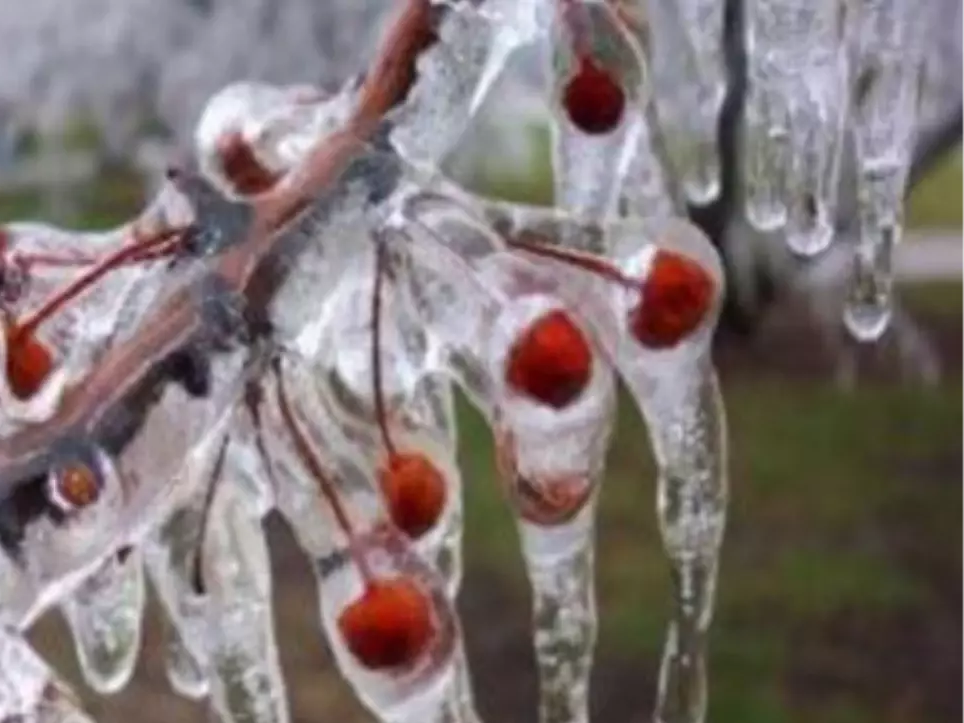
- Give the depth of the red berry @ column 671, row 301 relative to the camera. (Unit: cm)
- about 41.6 cm
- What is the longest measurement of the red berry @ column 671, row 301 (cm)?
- about 1.0 cm
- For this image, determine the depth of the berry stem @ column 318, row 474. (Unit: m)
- about 0.413 m
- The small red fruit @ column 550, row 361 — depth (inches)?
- about 15.8 in
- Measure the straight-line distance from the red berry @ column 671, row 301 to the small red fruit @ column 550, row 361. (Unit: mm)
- about 22 mm
